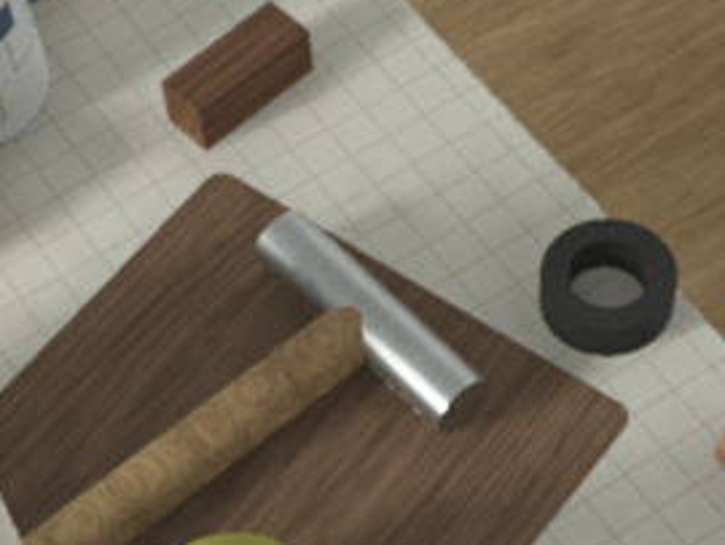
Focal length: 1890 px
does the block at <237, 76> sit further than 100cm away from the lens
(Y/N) N
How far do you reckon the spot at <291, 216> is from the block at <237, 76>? approx. 7.8cm
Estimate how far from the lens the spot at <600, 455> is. approx. 72.0cm
